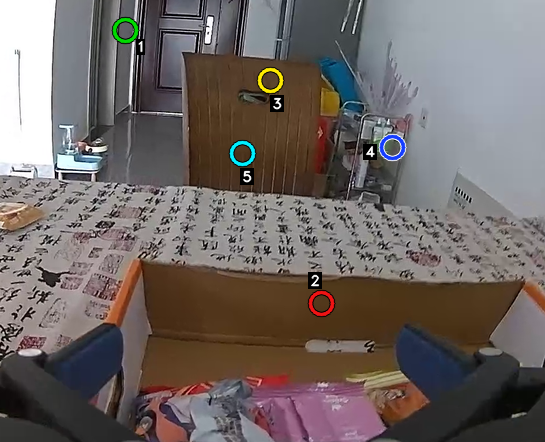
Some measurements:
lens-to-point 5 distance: 113.8 cm
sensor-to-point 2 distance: 31.9 cm
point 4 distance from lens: 203.4 cm
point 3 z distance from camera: 113.4 cm
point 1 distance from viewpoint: 376.6 cm
